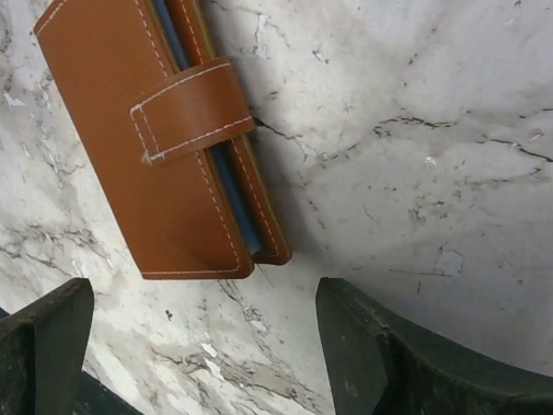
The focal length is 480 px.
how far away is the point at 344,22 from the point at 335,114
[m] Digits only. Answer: 0.023
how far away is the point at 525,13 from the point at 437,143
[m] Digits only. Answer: 0.032
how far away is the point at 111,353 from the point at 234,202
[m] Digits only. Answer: 0.170
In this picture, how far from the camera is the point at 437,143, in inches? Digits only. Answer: 4.7
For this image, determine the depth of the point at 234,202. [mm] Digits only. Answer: 144
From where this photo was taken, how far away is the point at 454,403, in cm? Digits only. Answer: 6.6
